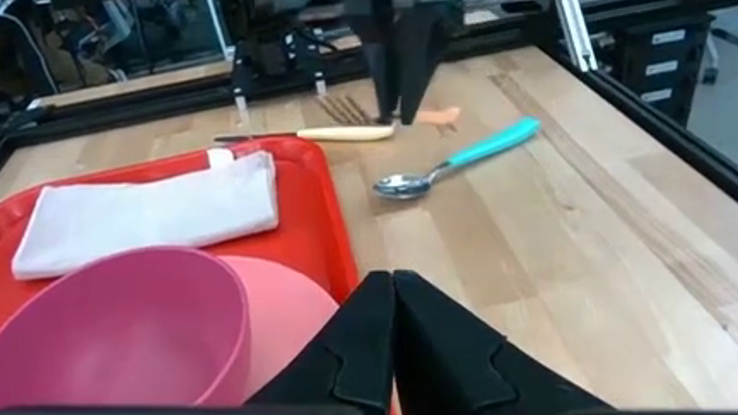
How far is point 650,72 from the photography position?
0.81 metres

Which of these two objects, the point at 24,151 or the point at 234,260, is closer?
the point at 234,260

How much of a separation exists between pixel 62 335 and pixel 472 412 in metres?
0.34

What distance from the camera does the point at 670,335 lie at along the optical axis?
0.36 meters

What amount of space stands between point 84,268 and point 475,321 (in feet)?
1.06

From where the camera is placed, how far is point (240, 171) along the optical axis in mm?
546

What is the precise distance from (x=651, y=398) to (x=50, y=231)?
50.2 cm

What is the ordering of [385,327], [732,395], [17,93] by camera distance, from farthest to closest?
[17,93]
[732,395]
[385,327]

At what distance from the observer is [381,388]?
0.06 m

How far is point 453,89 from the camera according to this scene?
26.87 inches

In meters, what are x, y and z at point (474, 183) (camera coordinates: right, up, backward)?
(0.096, 0.022, -0.516)

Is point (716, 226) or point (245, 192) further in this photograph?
point (245, 192)

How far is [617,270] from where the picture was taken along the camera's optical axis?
1.333 ft

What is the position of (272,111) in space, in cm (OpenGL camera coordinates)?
(-12.4, 12.2, -69.9)

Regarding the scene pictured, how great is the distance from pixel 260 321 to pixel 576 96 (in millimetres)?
444

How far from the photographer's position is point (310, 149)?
563 mm

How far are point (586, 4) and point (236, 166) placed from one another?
1.853 feet

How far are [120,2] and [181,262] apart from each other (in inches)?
107.01

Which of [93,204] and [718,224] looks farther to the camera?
[93,204]

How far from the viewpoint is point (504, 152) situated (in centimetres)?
55.1

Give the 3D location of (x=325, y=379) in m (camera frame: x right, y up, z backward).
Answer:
(-0.005, -0.020, -0.064)

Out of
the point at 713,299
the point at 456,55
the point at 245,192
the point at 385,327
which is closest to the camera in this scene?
the point at 385,327

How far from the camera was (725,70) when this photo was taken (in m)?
2.59
